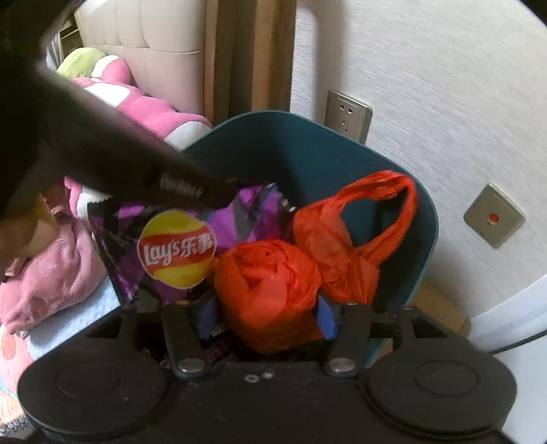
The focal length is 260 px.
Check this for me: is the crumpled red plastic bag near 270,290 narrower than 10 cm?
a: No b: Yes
b
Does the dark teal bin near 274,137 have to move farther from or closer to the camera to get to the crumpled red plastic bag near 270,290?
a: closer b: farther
a
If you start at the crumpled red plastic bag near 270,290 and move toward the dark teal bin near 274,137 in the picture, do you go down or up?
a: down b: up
b
